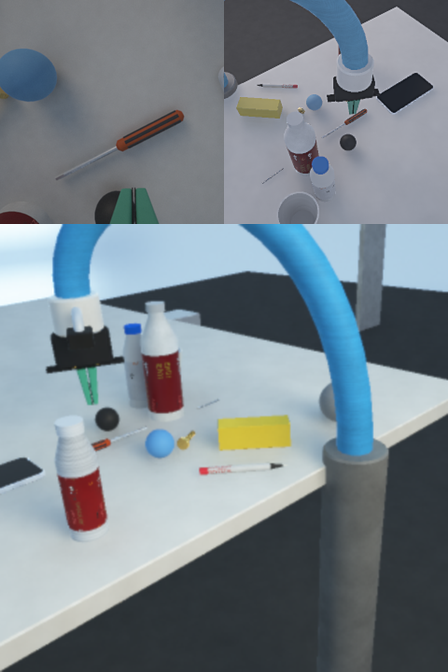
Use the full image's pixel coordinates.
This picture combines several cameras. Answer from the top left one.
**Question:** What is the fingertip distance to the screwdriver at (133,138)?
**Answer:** Around 0.060 meters to the screwdriver at (133,138).

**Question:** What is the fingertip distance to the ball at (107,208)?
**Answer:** Around 0.057 meters to the ball at (107,208).

